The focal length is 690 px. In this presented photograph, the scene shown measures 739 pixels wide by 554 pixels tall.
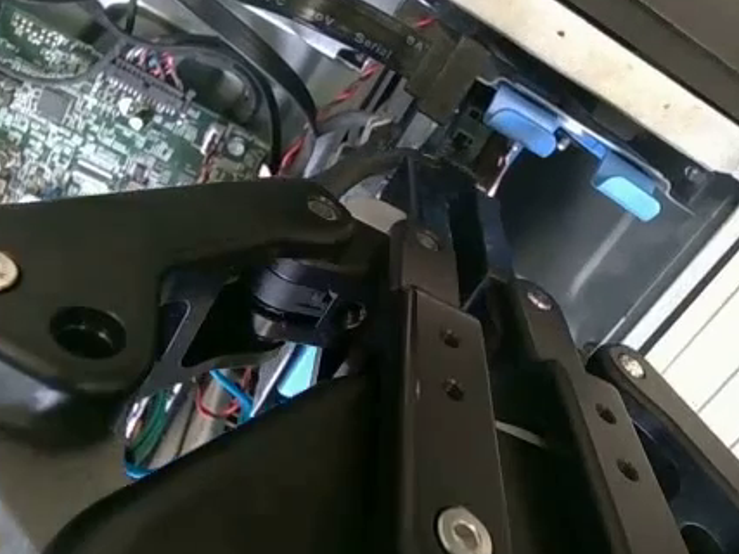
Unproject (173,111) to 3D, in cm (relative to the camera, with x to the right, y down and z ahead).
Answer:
(-8.1, -6.9, 28.6)

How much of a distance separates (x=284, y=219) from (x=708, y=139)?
3.66 inches

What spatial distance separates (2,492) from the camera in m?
0.066

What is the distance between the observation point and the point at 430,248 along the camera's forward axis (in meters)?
0.123

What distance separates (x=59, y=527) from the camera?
6.6 centimetres

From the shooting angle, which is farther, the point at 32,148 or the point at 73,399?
the point at 32,148

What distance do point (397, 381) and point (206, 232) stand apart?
3.4 cm

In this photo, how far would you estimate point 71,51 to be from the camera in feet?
0.908

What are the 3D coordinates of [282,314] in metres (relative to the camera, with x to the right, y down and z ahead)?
(-0.013, 0.006, 0.110)

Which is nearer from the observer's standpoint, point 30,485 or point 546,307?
point 30,485

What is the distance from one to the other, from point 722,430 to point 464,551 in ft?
1.314

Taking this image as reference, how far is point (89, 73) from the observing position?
10.80 inches

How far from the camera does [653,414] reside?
4.21 inches

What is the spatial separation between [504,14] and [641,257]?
84mm

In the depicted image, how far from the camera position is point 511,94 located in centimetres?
14.9

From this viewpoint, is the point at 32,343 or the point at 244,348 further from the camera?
the point at 244,348

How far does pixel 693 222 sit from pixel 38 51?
25.3 cm

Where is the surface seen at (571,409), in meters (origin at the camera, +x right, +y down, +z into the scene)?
(0.027, 0.018, 0.092)

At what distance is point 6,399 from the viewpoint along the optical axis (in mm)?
68

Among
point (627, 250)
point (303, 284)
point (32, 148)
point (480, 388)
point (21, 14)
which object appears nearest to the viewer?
point (480, 388)

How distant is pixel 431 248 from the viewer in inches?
4.86

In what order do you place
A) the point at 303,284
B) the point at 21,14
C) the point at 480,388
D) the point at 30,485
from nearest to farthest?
the point at 30,485
the point at 480,388
the point at 303,284
the point at 21,14

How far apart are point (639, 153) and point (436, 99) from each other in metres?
0.051
